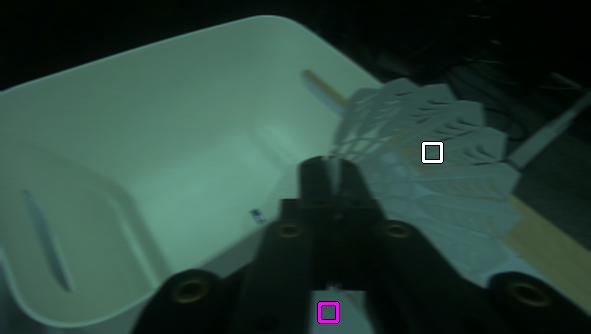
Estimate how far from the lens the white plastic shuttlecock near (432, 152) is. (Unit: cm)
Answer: 16 cm
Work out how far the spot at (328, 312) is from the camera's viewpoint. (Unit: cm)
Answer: 28 cm
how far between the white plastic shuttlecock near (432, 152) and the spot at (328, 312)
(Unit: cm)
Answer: 19 cm
